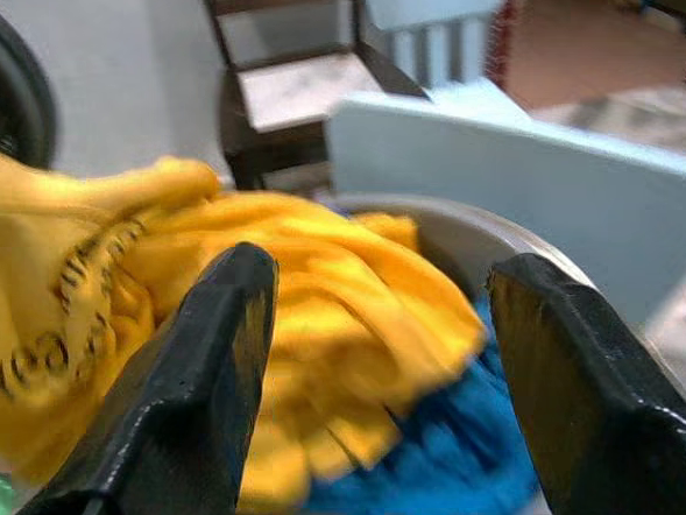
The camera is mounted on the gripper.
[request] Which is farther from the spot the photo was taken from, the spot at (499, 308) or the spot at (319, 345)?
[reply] spot at (319, 345)
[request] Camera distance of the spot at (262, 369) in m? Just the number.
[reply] 0.091
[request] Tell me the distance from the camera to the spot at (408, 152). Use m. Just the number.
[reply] 0.489
